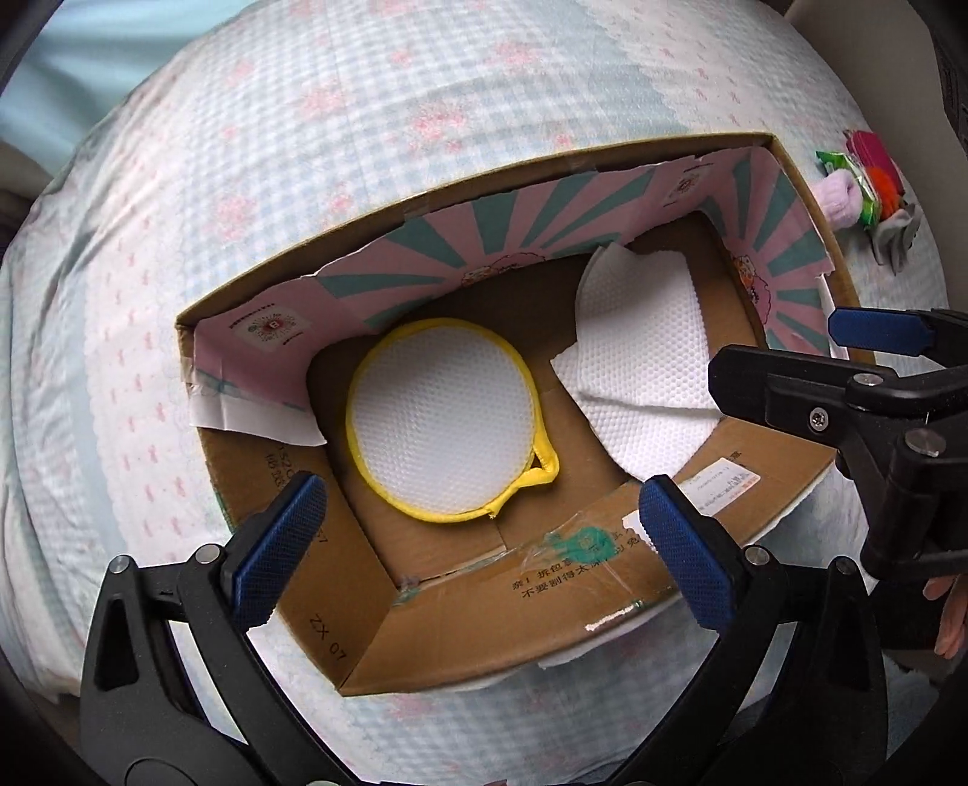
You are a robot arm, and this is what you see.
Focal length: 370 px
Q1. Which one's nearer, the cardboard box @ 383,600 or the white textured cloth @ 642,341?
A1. The cardboard box sits closer.

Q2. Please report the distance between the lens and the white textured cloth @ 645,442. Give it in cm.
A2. Close to 19.5 cm.

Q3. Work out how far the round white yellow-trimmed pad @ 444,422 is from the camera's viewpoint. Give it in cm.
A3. Depth: 19.3 cm.

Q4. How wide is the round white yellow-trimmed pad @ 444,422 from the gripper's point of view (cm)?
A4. Something like 10.6 cm.

